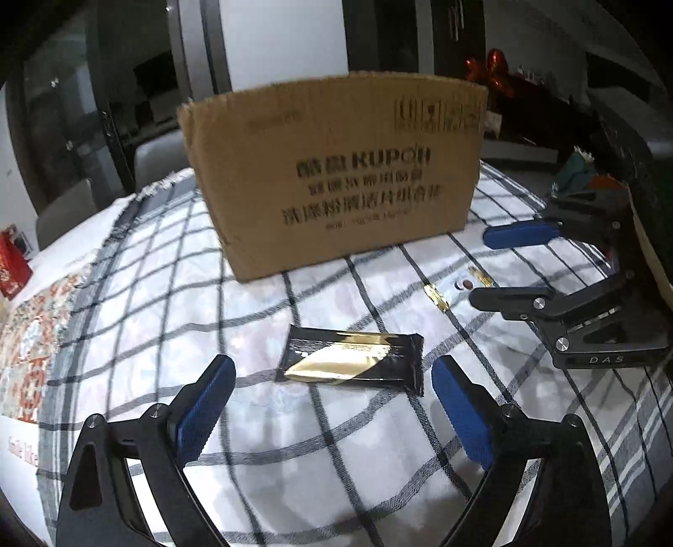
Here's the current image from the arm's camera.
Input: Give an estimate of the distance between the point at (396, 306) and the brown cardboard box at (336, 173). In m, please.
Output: 0.105 m
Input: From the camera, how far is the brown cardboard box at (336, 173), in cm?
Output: 16.6 cm
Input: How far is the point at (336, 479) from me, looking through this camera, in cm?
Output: 10.9 cm
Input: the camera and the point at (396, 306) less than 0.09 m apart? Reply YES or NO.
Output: NO
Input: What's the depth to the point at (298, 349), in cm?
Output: 15.8 cm
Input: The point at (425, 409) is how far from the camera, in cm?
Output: 13.3 cm
